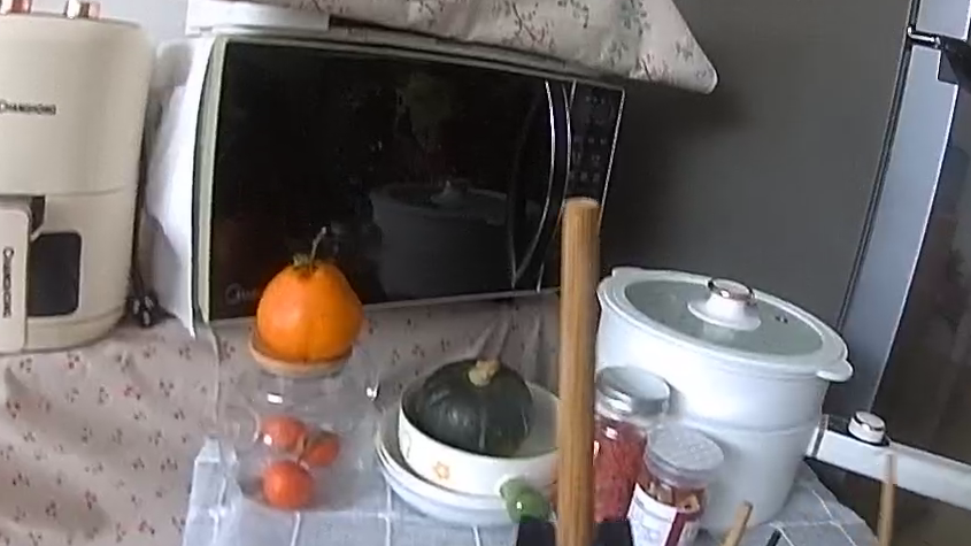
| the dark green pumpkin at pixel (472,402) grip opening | 10.2 cm |
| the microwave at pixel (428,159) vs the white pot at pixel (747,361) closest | the white pot |
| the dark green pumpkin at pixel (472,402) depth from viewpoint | 56.3 cm |
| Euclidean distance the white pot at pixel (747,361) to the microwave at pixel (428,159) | 34.0 cm |
